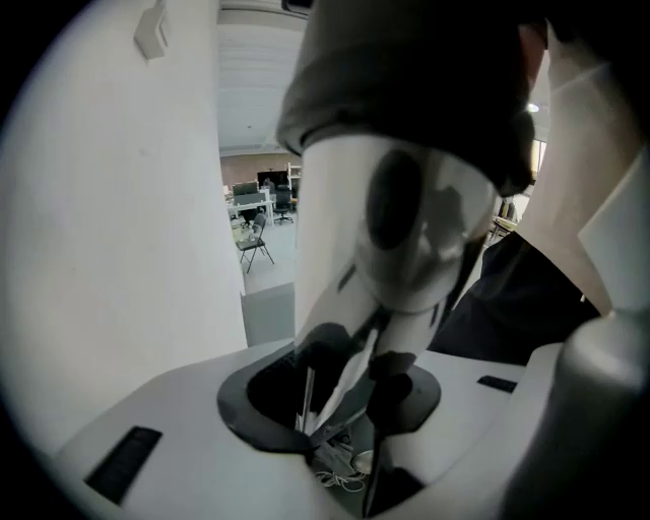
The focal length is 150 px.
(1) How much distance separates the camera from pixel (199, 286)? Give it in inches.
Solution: It's about 16.6 in away.
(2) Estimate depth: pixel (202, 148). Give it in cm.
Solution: Looks like 65.1 cm.
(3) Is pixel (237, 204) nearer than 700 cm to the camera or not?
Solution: yep
